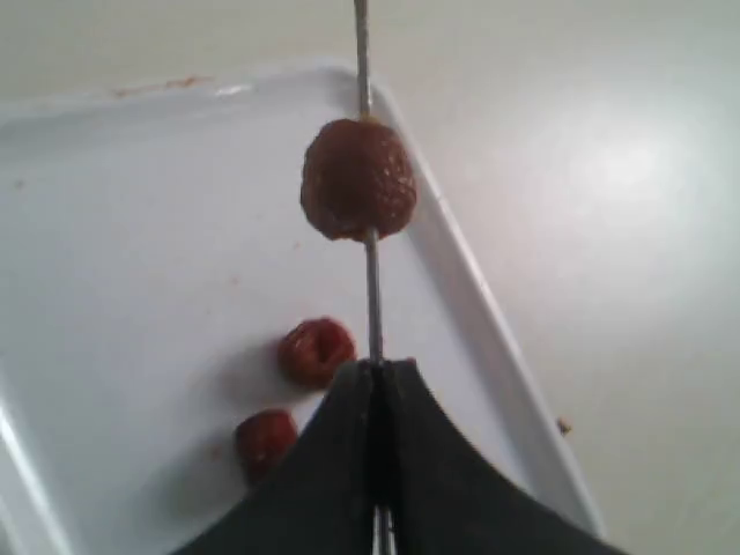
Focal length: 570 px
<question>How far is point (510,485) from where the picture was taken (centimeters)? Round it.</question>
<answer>About 7 cm</answer>
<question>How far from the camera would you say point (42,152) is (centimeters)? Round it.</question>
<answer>About 19 cm</answer>
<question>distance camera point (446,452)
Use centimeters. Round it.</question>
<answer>About 8 cm</answer>
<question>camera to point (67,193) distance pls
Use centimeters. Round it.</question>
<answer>About 19 cm</answer>
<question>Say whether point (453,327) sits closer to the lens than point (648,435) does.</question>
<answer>Yes</answer>
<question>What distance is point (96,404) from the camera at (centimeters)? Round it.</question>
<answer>About 18 cm</answer>
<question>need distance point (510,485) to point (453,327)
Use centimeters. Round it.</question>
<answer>About 18 cm</answer>
